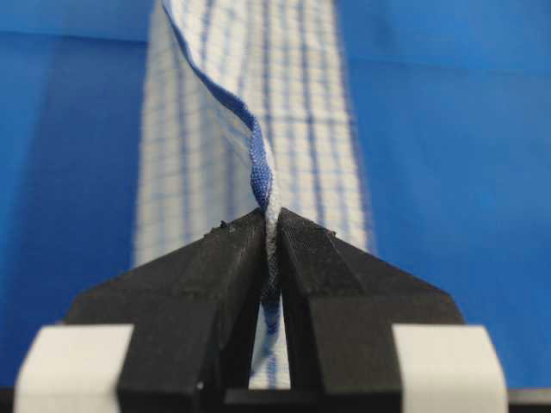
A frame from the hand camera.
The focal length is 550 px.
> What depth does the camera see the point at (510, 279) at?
30.6 centimetres, roughly.
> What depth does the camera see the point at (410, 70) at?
39.6 centimetres, roughly.
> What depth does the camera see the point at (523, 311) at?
29.5 centimetres, roughly.
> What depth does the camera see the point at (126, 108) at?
34.0 centimetres, roughly.
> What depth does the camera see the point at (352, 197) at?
31.9 centimetres, roughly.
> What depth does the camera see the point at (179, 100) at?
33.7 centimetres, roughly.
